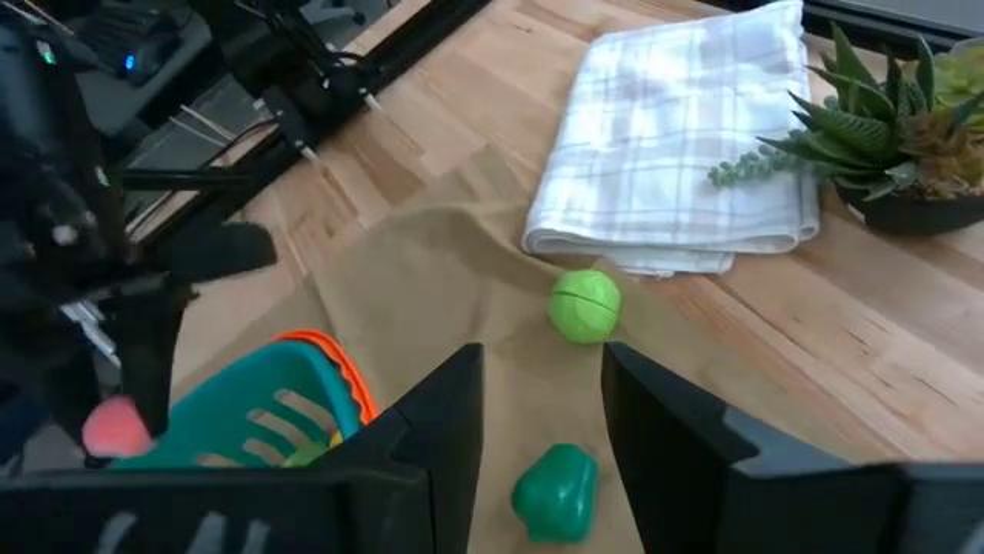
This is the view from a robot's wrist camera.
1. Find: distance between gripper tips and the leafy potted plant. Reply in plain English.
Straight-line range from the fingertips to the leafy potted plant: 26.6 cm.
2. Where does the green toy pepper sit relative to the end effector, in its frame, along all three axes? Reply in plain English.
In the tool frame, the green toy pepper is offset from the fingertips by 2.0 cm right, 15.5 cm down and 12.3 cm forward.
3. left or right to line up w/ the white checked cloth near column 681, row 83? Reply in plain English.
In this image, the white checked cloth sits on the gripper's right.
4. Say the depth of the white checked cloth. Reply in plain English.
The estimated depth of the white checked cloth from the camera is 42.8 cm.
